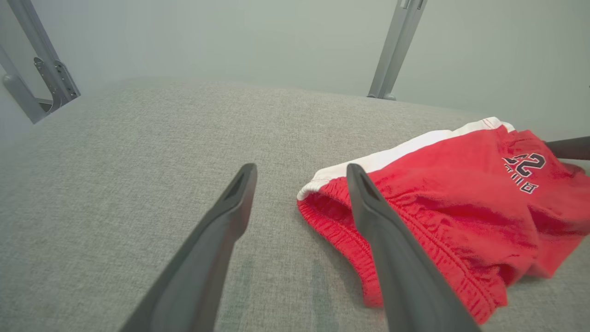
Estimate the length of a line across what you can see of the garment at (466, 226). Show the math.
True size: about 15.3 cm
Opposite edges: (408, 141), (507, 286)
Size in the image = sqrt((507 - 408)^2 + (286 - 141)^2) = 176 px
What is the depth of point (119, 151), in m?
0.223
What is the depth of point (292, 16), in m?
0.558
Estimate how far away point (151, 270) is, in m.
0.146
